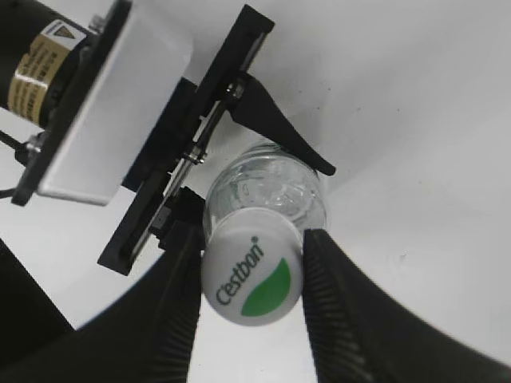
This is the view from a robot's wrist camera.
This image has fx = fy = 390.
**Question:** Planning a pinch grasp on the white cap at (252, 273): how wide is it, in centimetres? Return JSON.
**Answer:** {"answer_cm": 2.9}

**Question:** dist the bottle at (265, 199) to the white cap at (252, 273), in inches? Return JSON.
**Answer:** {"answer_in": 2.1}

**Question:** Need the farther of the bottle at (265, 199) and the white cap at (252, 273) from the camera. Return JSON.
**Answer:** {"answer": "bottle"}

